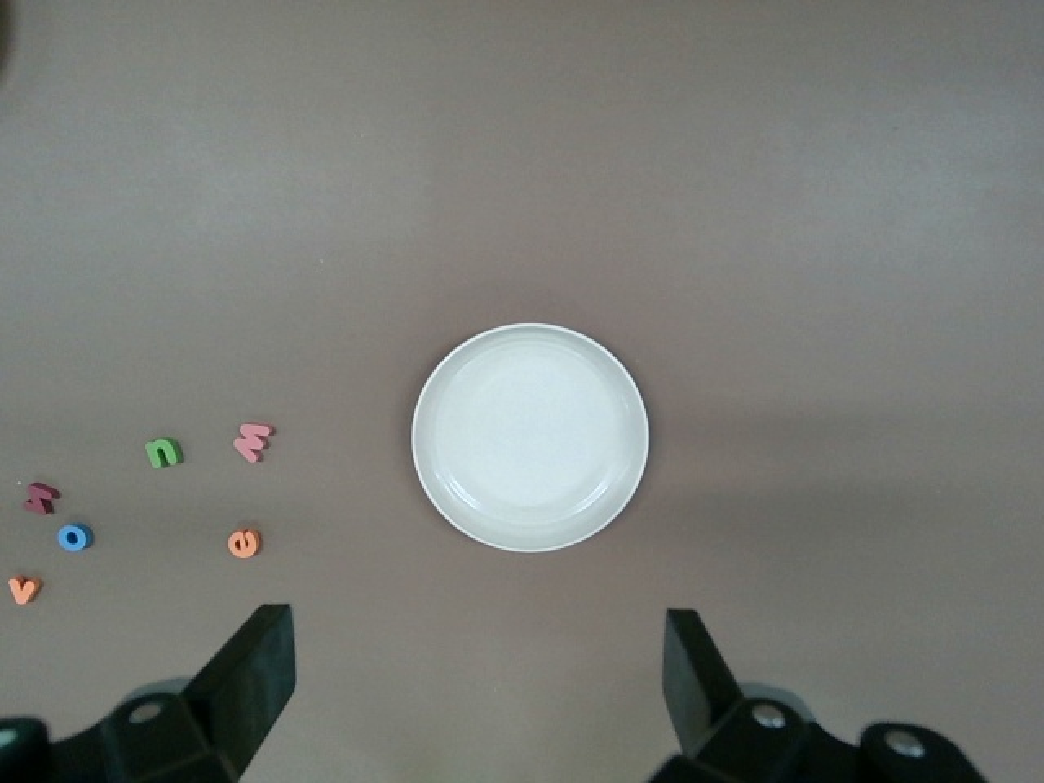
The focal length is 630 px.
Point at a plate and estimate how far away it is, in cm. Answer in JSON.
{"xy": [530, 423], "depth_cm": 54.8}
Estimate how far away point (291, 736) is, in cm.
61.1
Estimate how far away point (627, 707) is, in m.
0.603
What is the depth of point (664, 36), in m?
0.496
